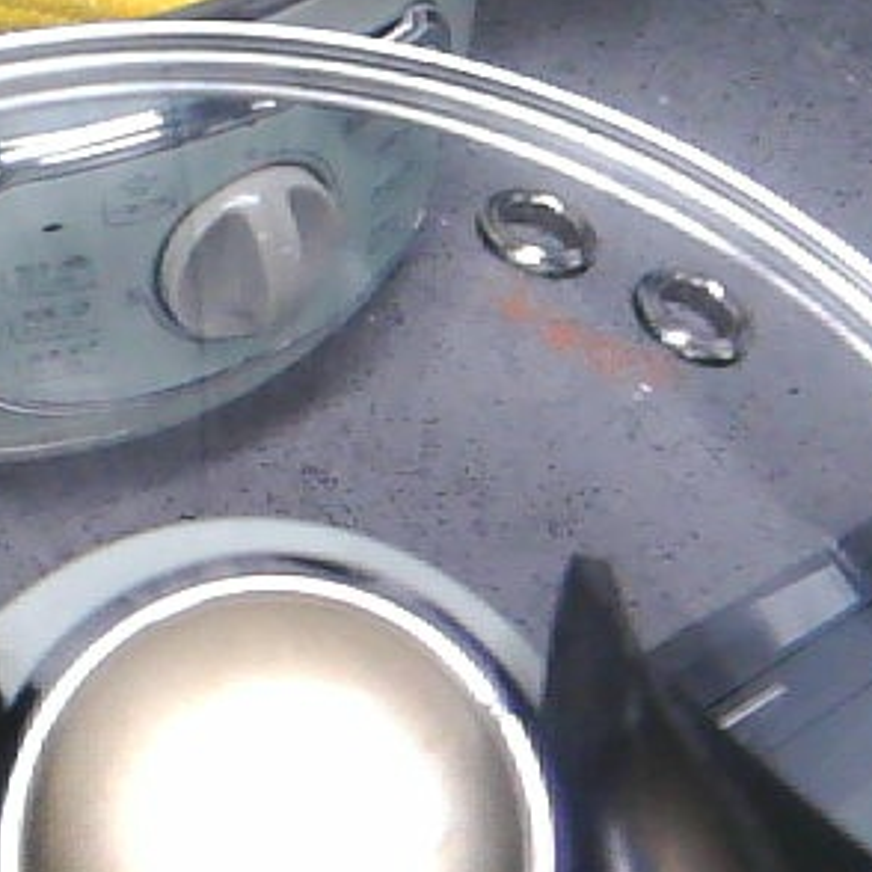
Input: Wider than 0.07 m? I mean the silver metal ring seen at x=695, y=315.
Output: no
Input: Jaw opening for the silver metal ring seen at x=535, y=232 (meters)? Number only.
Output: 0.034
